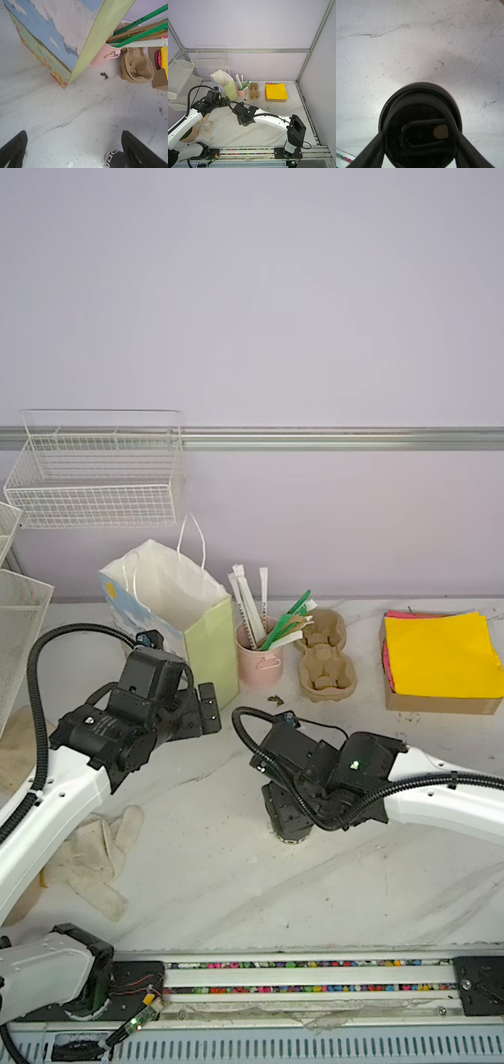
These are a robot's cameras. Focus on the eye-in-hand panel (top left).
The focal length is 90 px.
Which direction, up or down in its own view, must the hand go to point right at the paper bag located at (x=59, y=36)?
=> up
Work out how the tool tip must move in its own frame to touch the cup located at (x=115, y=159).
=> 0.105 meters to the right / 0.188 meters down / 0.073 meters forward
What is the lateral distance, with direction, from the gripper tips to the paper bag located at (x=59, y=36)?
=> 0.018 meters to the left
